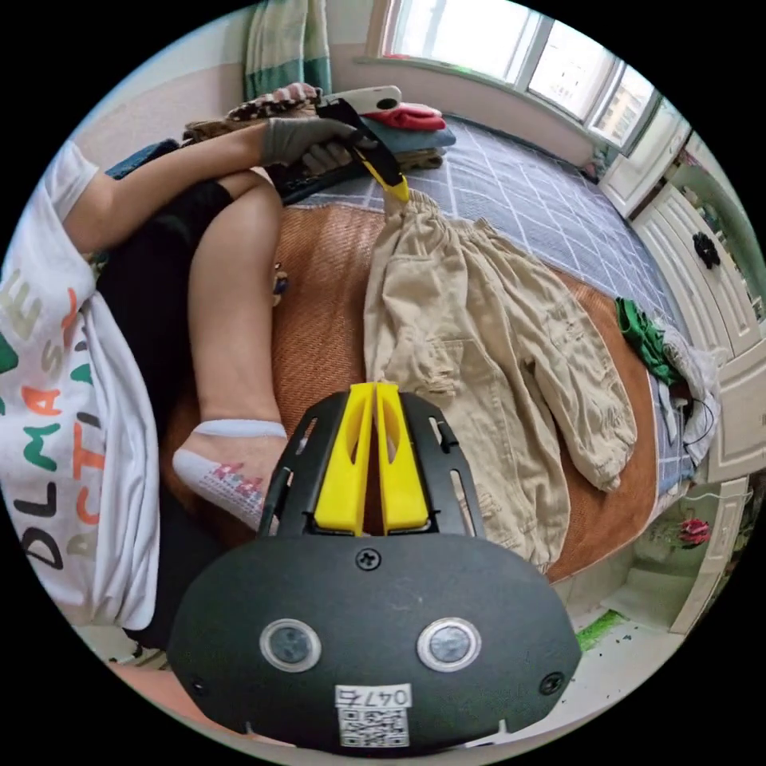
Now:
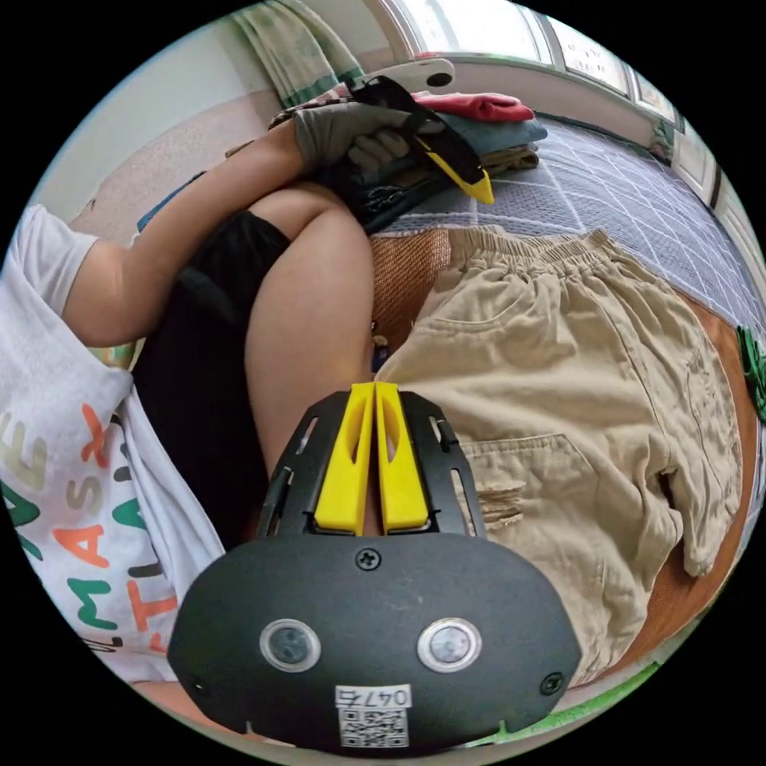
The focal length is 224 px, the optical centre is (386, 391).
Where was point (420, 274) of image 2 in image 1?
[317, 235]
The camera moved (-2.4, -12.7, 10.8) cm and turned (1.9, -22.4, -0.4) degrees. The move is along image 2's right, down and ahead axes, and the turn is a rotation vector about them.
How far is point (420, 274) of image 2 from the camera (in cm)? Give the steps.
Same point in image 1: (317, 235)
Lens distortion: too large to triangulate
Depth by eye ≈ 23.7 cm
